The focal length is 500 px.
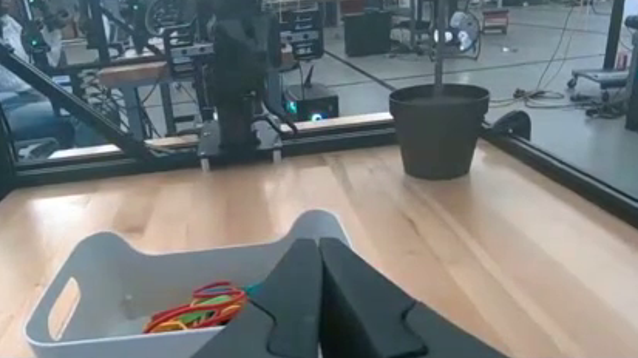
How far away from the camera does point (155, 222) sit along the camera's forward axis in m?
0.572

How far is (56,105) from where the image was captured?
0.681 meters

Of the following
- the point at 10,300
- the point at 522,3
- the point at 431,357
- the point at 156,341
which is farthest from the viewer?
the point at 522,3

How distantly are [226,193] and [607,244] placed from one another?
0.415 meters

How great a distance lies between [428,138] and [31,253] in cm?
47.6

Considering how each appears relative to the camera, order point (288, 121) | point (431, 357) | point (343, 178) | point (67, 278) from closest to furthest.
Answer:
1. point (431, 357)
2. point (67, 278)
3. point (343, 178)
4. point (288, 121)

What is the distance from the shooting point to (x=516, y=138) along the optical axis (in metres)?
0.749

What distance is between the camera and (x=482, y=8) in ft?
13.550

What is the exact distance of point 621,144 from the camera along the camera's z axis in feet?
9.240

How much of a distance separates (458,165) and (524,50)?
12.012 ft

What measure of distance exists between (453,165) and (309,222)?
0.312 m

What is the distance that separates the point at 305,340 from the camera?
2.58 inches

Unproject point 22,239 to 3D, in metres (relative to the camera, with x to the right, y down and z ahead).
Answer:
(-0.344, 0.071, 0.545)

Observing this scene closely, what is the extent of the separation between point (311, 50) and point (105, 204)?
13.15 inches

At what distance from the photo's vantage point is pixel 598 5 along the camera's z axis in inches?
156.22

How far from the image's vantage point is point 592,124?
3.175m

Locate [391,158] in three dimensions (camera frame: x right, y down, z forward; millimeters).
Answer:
(102, -30, 739)

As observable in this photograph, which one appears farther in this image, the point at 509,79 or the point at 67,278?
the point at 509,79

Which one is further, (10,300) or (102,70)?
(102,70)

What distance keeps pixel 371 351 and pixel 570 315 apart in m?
0.366

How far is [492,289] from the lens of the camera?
0.417 m

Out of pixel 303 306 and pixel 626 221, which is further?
pixel 626 221

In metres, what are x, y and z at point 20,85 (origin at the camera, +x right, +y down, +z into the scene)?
(-0.467, -0.147, 0.741)
